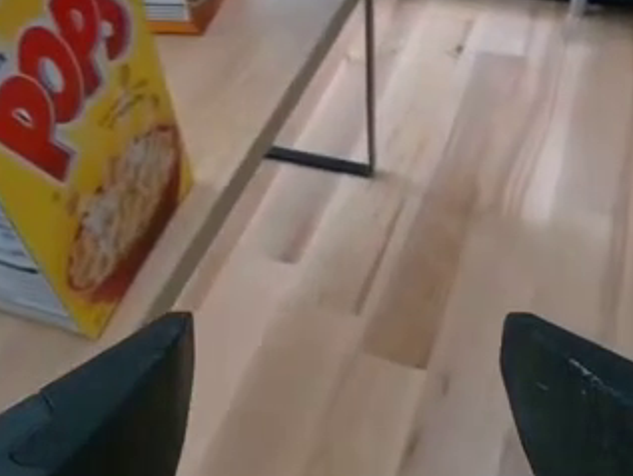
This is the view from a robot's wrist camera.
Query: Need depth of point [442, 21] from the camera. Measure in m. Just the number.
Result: 0.551
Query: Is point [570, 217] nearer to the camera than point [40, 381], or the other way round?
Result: point [40, 381]
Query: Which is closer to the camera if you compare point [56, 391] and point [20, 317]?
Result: point [56, 391]
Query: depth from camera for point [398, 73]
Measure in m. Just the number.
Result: 0.510
